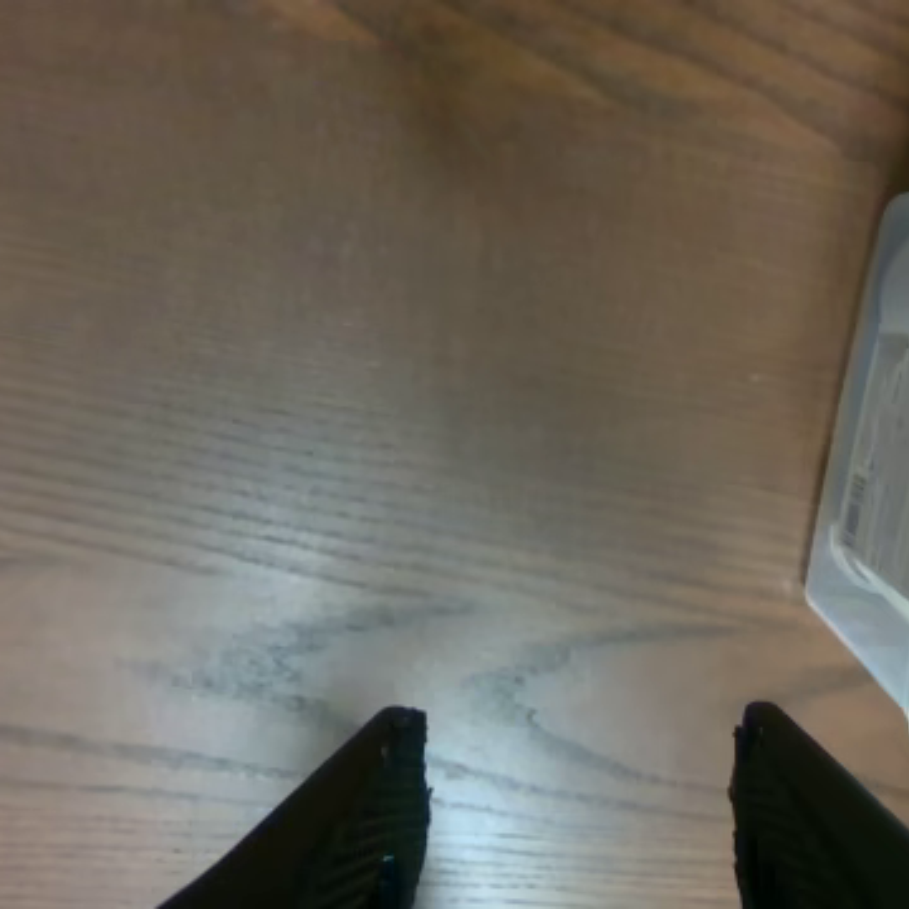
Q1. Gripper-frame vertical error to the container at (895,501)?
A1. Down: 5.5 cm.

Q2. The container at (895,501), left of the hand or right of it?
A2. Right.

